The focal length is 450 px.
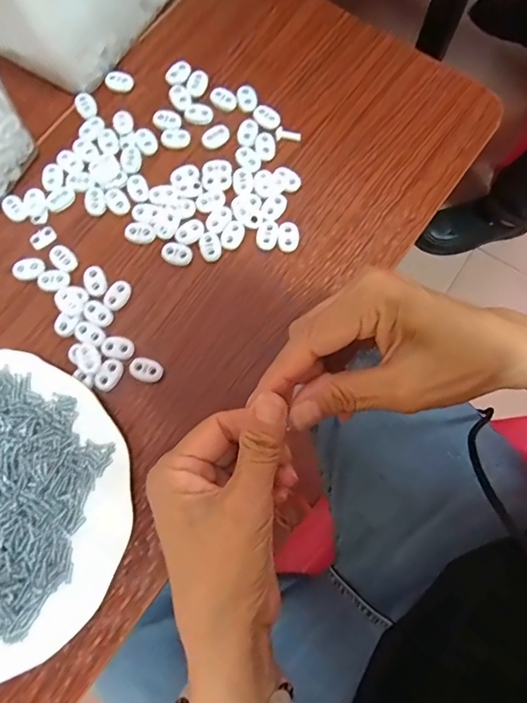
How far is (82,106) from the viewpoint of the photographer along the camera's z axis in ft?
1.190

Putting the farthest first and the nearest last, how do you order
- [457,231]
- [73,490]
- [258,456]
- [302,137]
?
[457,231] > [302,137] > [73,490] > [258,456]

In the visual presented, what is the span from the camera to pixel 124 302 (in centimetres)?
32.6

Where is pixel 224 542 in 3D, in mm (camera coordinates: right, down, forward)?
(-17, 84, 199)

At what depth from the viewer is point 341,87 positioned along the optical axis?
14.68 inches

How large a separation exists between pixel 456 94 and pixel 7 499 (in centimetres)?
43.7

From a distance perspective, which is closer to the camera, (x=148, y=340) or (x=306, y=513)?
(x=148, y=340)

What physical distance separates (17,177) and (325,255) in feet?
0.809

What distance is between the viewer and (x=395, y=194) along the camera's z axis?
0.348 m

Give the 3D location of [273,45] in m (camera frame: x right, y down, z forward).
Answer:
(0.008, -0.256, 0.377)

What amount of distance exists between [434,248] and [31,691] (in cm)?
88.1

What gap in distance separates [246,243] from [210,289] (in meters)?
0.044

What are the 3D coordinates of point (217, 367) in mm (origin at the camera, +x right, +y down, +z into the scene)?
(-32, 11, 319)

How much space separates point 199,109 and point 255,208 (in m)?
0.099

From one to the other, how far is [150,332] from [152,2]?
0.288 meters

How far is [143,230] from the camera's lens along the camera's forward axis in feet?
1.098

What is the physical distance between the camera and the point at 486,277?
2.974 ft

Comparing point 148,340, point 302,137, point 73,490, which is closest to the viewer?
point 73,490

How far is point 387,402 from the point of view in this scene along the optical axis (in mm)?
216

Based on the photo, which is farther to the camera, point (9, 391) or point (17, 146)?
point (17, 146)

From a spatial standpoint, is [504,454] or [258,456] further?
[504,454]

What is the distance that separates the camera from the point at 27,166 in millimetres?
355

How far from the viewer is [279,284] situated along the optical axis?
1.081 ft
